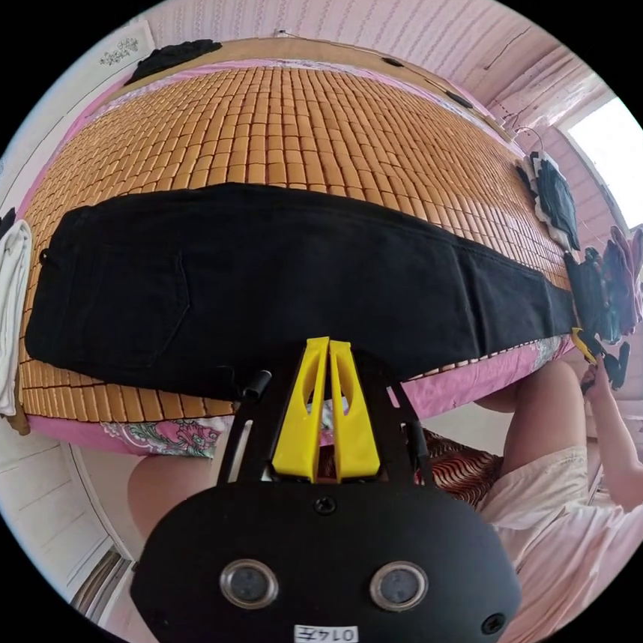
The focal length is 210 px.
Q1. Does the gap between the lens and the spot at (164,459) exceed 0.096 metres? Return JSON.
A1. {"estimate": true}

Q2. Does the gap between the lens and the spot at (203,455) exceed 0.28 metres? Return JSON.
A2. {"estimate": false}

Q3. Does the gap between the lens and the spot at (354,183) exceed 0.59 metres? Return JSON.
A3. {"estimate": false}

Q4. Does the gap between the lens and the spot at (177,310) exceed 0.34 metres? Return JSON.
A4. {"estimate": false}

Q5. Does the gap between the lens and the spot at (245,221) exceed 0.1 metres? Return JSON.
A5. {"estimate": true}

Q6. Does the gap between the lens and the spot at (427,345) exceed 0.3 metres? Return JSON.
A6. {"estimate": false}

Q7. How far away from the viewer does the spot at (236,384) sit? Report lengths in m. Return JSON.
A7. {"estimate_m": 0.176}

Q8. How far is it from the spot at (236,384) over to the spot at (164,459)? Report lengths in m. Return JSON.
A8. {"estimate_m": 0.139}

